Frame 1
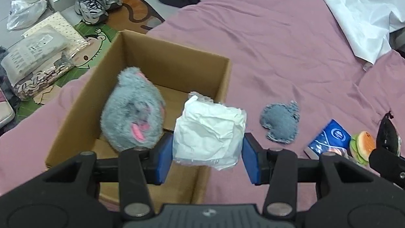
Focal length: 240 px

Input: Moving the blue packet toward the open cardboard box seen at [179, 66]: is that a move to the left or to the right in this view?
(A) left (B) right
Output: (A)
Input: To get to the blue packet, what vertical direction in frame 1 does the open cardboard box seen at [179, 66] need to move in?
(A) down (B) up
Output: (A)
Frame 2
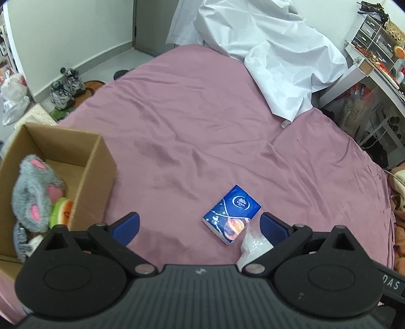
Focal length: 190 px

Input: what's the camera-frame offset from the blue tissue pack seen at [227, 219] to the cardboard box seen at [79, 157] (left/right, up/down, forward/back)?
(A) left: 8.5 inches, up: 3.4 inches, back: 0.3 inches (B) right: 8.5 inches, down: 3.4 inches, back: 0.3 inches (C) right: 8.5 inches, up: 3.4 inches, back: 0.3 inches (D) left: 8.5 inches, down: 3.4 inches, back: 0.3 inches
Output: (A)
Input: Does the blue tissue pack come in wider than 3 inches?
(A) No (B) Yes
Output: (A)
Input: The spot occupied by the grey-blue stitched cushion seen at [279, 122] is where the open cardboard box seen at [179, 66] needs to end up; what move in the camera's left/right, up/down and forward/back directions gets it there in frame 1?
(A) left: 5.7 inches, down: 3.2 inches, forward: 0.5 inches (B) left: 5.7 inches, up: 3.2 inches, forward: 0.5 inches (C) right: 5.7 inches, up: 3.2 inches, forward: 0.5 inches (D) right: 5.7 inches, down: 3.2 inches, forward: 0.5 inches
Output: (D)
